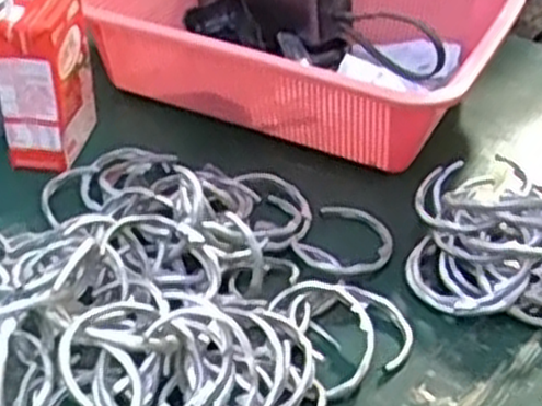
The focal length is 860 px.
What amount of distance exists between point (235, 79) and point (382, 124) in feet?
0.340

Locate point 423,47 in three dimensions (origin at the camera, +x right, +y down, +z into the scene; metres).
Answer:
(0.114, -0.116, 0.637)

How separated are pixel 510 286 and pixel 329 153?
16.4 cm

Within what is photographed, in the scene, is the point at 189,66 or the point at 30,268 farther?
the point at 189,66

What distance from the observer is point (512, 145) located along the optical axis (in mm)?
617

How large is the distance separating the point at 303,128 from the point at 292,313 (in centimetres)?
15.3

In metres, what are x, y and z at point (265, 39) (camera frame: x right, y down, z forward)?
(-0.004, -0.124, 0.644)

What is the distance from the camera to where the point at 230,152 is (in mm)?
606

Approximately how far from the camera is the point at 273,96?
0.554 meters

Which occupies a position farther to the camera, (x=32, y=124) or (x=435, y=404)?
(x=32, y=124)

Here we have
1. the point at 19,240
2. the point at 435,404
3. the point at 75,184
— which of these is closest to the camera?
the point at 435,404

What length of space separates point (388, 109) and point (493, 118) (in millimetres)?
151

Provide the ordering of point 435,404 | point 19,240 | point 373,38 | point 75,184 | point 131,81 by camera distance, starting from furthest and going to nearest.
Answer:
1. point 373,38
2. point 131,81
3. point 75,184
4. point 19,240
5. point 435,404

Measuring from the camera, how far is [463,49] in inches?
25.68

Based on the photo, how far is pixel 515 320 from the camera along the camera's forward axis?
46.9cm

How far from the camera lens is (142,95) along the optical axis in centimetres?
62.3

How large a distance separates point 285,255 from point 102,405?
145 millimetres

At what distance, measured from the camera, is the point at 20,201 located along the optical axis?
54.2cm

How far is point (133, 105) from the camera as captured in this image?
2.081 ft

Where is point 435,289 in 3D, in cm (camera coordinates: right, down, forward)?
(9.2, 4.8, 48.7)

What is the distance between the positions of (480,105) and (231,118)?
19.0cm

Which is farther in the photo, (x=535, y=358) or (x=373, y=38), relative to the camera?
(x=373, y=38)

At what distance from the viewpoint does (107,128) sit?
0.632 m
